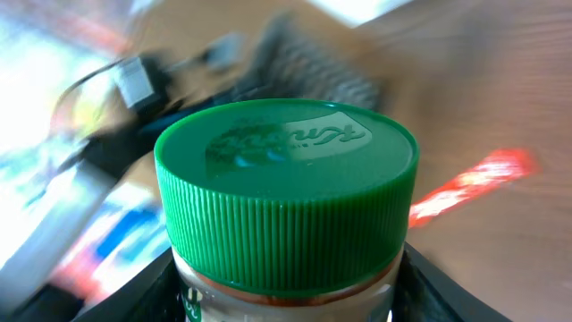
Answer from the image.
| estimated depth of the spot at pixel x=108, y=262 | 96 cm |
| estimated depth of the spot at pixel x=86, y=300 | 42 cm |
| estimated depth of the spot at pixel x=424, y=26 | 58 cm |
